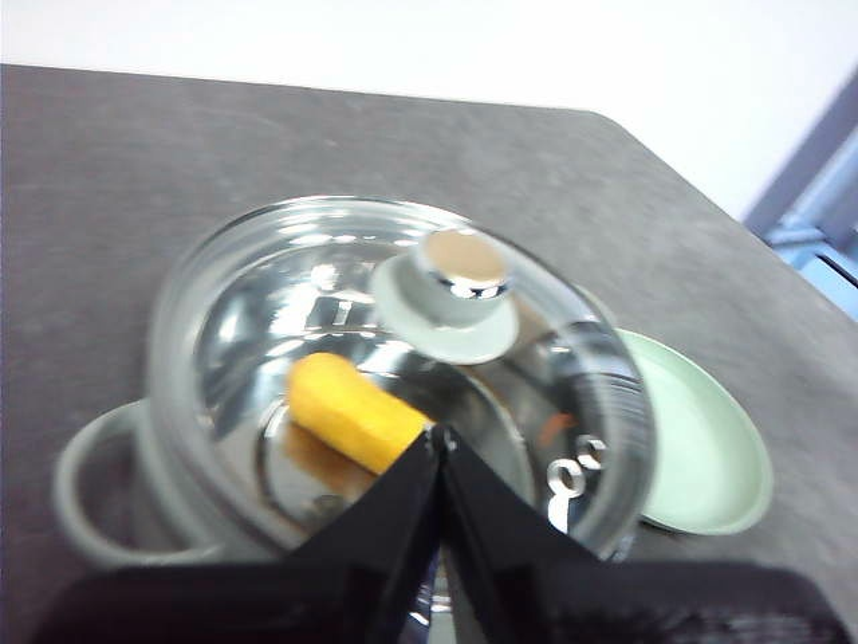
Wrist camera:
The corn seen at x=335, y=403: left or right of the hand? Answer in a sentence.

Relative to my fingers, the corn seen at x=335, y=403 is on my left.

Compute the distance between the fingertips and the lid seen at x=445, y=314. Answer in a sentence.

From the end effector fingertips to the lid seen at x=445, y=314 it is 4.9 inches.

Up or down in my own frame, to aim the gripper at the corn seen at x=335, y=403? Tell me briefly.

Shift down.

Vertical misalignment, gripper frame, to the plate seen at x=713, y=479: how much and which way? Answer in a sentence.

From the hand camera's perspective, the plate is offset from the gripper centerline by 8.4 inches down.

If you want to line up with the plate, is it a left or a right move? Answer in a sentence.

In this image, the plate sits on the gripper's right.

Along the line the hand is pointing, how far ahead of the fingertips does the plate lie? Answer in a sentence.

Measured along the approach axis, the fingertips are short of the plate by 11.6 inches.

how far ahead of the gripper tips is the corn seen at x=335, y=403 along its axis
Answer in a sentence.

In the pointing direction, the distance still to close between the jaws and the corn seen at x=335, y=403 is 6.8 inches.

